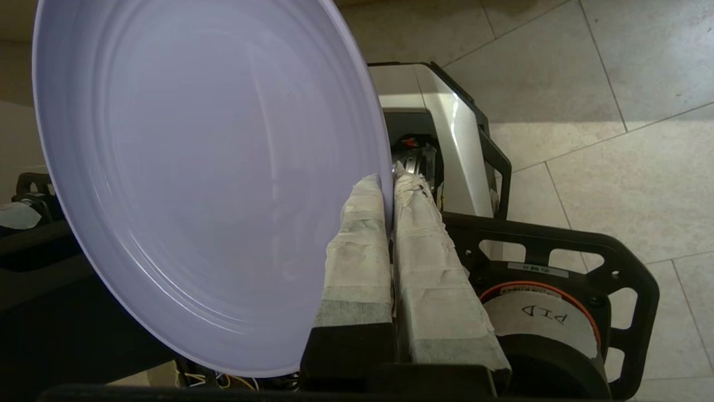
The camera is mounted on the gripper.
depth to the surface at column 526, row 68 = 85.6 cm
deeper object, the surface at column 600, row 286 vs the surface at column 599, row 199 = The surface at column 599, row 199
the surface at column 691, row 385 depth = 93.7 cm
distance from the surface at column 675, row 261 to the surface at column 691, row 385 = 36.9 cm
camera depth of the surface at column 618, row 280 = 24.6 cm
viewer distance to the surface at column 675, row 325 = 89.9 cm
